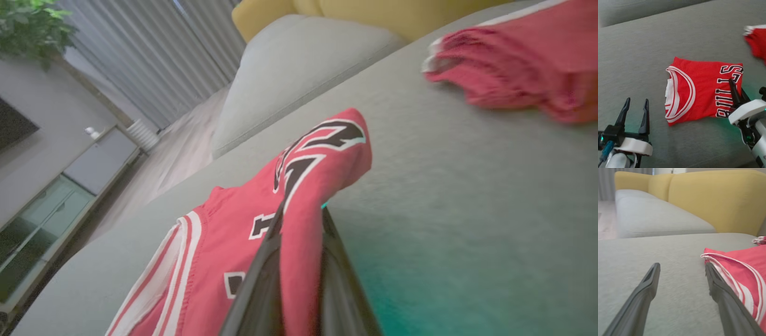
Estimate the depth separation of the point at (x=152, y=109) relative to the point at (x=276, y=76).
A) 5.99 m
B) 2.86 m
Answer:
B
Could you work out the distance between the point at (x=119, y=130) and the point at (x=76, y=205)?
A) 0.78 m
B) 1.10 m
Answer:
B
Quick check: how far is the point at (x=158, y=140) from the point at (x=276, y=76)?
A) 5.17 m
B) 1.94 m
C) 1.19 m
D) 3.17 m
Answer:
D
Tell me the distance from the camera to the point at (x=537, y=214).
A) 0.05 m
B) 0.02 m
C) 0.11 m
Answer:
C
